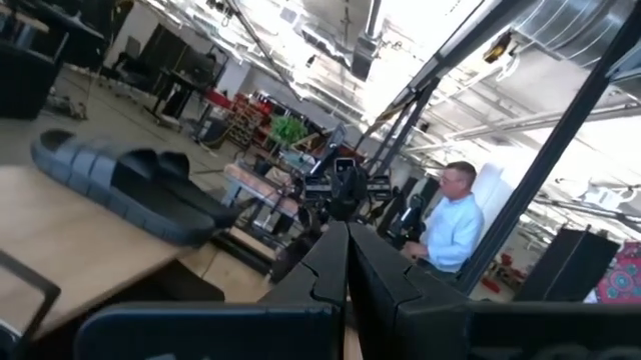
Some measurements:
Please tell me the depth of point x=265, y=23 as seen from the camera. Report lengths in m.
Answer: Roughly 4.797 meters from the viewpoint.
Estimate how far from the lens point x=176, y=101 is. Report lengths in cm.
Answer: 483.0 centimeters from the camera.
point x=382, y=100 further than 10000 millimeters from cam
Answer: Nope.
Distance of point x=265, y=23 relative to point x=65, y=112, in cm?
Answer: Close to 287.1 centimeters.
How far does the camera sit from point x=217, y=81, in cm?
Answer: The camera is 488.1 centimeters from point x=217, y=81.
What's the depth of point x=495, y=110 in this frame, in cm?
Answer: Around 449.6 centimeters.
